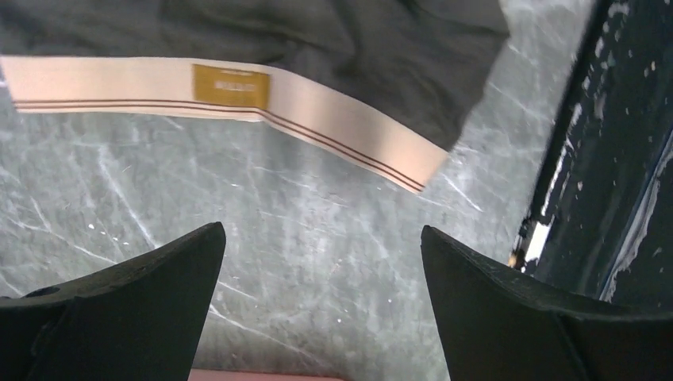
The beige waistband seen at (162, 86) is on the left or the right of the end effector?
left
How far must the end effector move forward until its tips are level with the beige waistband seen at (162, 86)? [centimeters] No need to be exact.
about 12 centimeters
